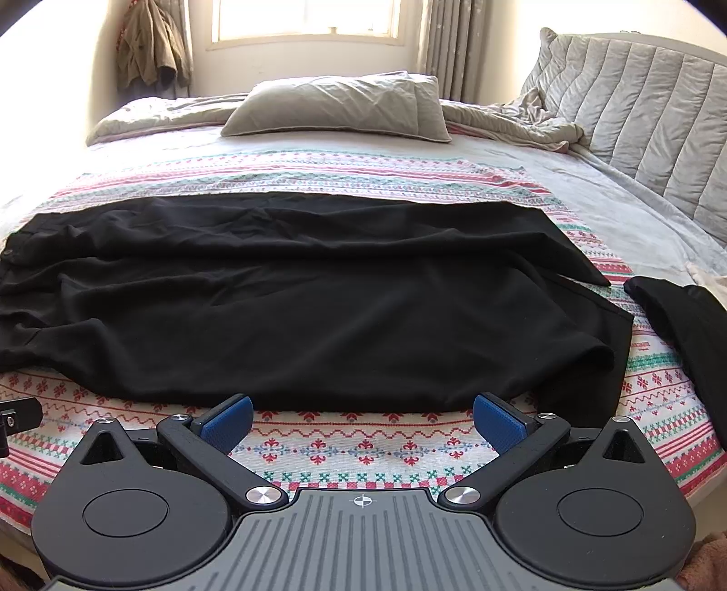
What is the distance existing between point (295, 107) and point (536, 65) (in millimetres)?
1290

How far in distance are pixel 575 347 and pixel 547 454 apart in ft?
0.593

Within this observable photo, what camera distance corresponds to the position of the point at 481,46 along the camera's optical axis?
193.8cm

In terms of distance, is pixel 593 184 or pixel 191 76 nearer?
pixel 593 184

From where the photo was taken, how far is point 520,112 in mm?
1231

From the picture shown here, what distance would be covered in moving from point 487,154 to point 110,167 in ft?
3.357

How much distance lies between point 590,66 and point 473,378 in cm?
146.6

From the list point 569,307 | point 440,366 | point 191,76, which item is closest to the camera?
point 440,366

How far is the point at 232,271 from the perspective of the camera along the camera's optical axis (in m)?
0.318

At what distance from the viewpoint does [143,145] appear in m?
0.811

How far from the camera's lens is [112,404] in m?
0.199

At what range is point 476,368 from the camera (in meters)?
0.246

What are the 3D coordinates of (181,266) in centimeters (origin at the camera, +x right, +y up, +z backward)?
(-20.0, 5.3, -32.3)

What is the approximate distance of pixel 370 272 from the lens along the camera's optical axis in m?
0.329

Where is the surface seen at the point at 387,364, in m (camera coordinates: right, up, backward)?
(0.014, -0.035, -0.244)

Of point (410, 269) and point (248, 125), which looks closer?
point (410, 269)

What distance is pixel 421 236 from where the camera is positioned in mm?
387

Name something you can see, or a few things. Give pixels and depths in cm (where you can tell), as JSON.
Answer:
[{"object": "grey pillow", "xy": [336, 104], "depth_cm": 82.7}, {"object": "window", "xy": [305, 17]}]
